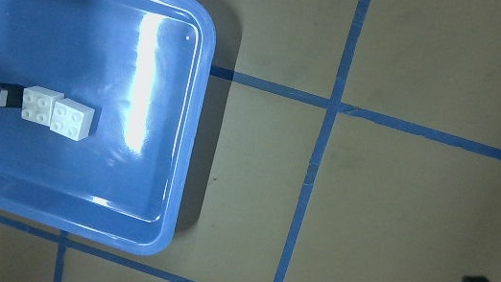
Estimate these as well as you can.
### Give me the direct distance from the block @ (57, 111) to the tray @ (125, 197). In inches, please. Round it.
4in

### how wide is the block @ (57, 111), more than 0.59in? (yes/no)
yes

